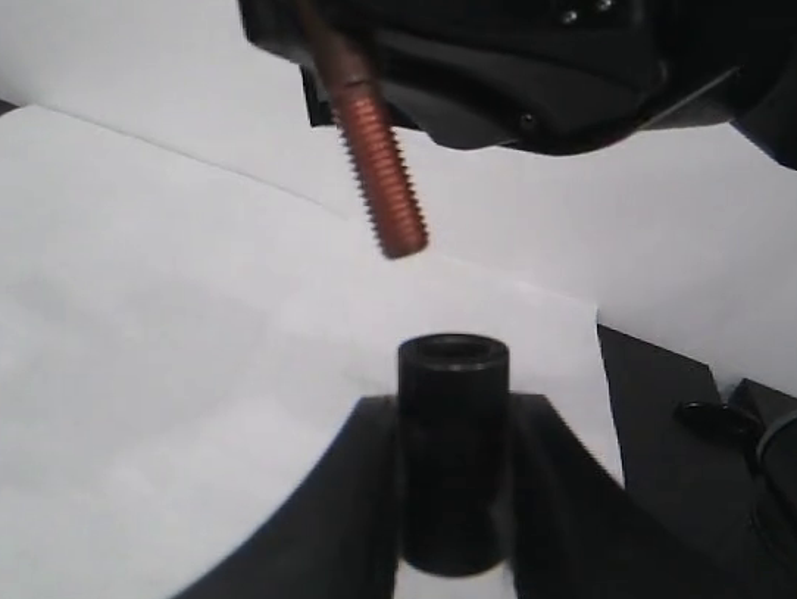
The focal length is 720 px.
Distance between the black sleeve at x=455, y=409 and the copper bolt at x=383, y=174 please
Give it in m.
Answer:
about 0.046 m
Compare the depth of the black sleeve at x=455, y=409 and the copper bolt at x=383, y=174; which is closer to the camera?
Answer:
the black sleeve
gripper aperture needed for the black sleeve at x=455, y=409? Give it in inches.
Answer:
about 0.6 in
